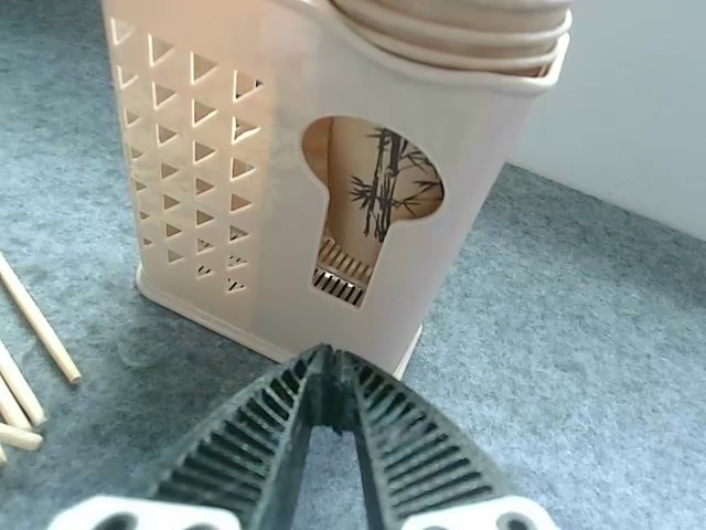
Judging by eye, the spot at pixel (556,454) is 236mm from the camera.
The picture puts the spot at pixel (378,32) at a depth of 129mm.
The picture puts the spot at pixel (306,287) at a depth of 201mm.
